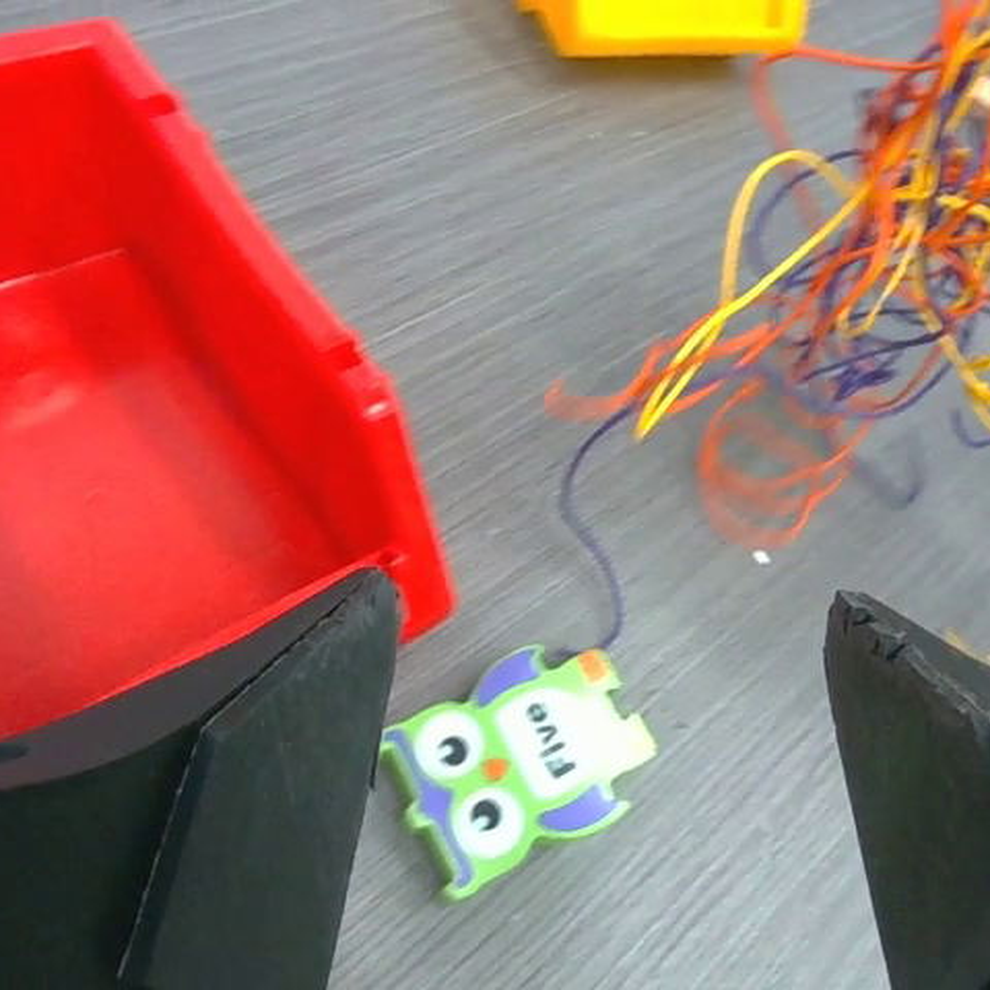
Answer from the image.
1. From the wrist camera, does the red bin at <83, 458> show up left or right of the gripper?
left
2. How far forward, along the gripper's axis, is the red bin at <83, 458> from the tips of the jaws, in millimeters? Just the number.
94
